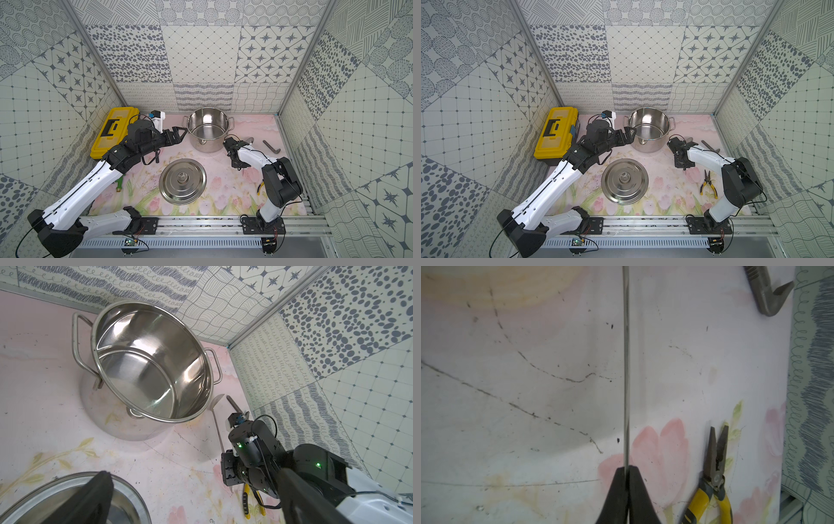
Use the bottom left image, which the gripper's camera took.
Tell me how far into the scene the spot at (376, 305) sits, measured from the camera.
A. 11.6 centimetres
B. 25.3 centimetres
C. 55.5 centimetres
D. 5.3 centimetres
C

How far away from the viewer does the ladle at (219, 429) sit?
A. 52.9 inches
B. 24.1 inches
B

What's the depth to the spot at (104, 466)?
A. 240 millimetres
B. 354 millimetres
B

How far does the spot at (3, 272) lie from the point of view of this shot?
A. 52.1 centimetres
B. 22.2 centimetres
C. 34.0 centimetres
C

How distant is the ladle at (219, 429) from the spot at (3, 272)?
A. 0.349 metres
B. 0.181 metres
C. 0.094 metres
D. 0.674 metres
D

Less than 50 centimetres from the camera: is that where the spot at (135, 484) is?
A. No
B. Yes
B

